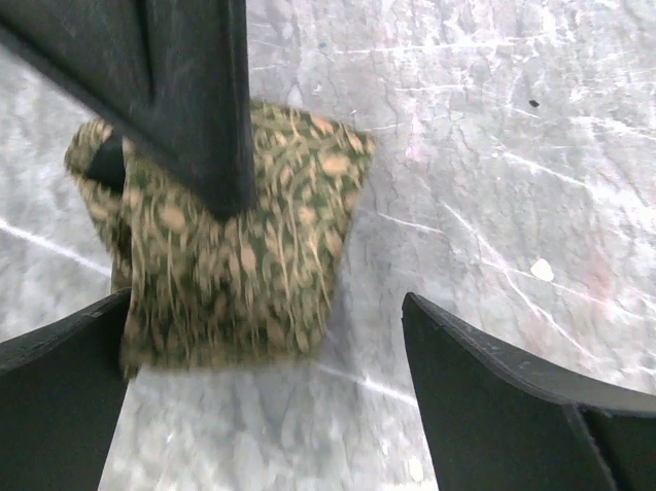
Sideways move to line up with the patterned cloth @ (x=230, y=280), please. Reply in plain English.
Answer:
In the left-right direction, the patterned cloth @ (x=230, y=280) is displaced from the claw by 1.0 cm left.
